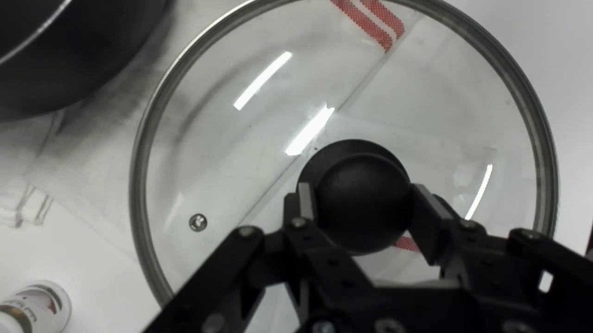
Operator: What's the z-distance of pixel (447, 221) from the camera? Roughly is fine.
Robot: 130 millimeters
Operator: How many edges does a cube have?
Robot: 12 edges
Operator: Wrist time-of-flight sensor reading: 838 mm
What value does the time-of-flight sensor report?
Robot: 838 mm
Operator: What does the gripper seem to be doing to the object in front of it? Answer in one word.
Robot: Grasping
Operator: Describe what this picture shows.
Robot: A black robot gripper is at the black knob of a clear glass lid with a metal rim, on a white surface with a dark round object and a small white bottle near the edges.
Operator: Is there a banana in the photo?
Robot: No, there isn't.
